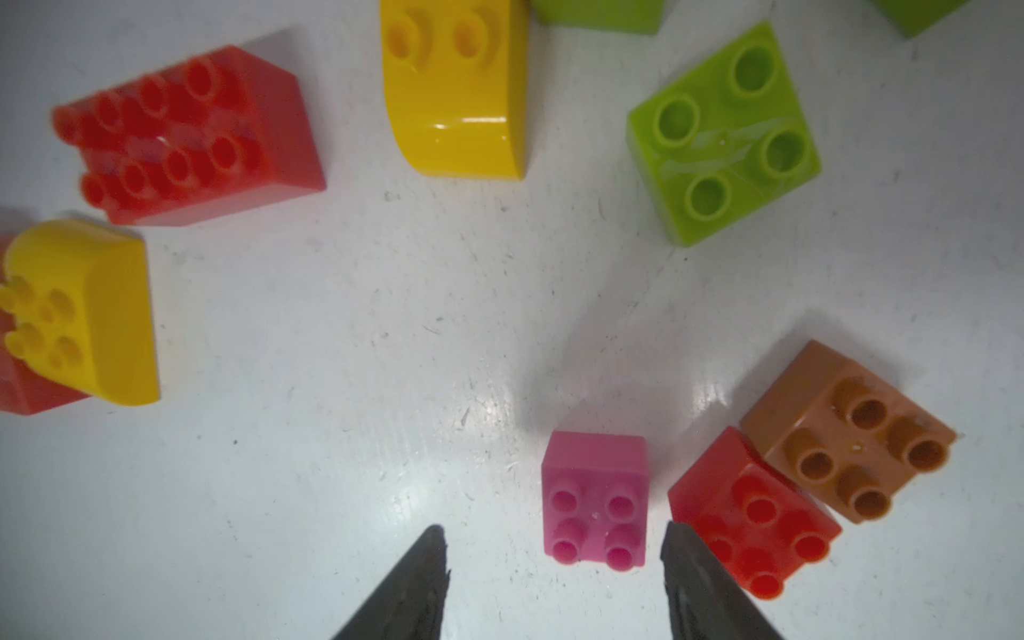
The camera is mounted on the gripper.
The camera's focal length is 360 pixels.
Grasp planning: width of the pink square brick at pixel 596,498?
In reality, the pink square brick at pixel 596,498 is 0.030m wide.
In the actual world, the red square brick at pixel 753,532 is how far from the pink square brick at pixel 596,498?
The 3D distance between the red square brick at pixel 753,532 and the pink square brick at pixel 596,498 comes to 0.043m.
